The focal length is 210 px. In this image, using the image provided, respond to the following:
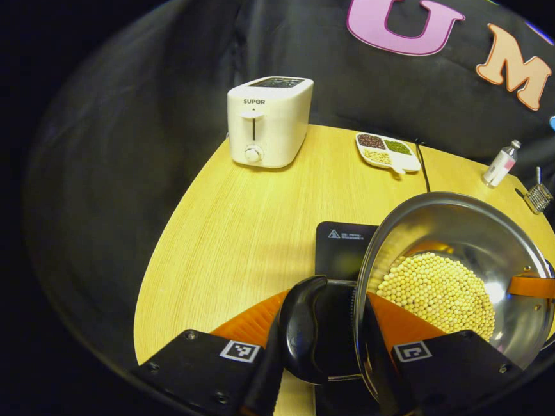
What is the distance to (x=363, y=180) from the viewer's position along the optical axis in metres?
0.365

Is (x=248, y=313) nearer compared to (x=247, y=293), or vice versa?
(x=248, y=313)

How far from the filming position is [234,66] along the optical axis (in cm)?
46.6

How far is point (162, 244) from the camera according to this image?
0.263 metres

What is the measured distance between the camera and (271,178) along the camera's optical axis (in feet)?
1.181

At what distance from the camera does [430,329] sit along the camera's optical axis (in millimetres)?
61

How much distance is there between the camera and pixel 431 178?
0.378 meters

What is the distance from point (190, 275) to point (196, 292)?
2.7 cm

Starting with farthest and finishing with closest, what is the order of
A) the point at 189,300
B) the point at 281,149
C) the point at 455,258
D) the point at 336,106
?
1. the point at 336,106
2. the point at 281,149
3. the point at 189,300
4. the point at 455,258

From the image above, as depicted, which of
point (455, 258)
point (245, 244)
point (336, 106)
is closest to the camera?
point (455, 258)

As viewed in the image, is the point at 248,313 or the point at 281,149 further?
the point at 281,149

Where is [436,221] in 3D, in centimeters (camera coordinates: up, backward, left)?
(-1.4, -15.2, -15.0)

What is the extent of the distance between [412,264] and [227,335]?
177 millimetres

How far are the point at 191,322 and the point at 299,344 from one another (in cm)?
17.3

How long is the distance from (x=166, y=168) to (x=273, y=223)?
33.9cm

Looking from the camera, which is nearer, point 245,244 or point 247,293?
point 247,293

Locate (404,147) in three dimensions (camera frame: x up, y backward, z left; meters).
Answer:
(0.188, -0.444, -0.324)

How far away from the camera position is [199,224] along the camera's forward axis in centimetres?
28.8

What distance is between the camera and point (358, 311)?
9.0cm

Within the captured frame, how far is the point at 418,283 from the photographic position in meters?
0.146

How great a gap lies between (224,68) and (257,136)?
376 millimetres

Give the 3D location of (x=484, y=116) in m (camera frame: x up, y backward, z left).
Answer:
(0.345, -0.319, -0.605)

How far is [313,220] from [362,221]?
2.99 inches
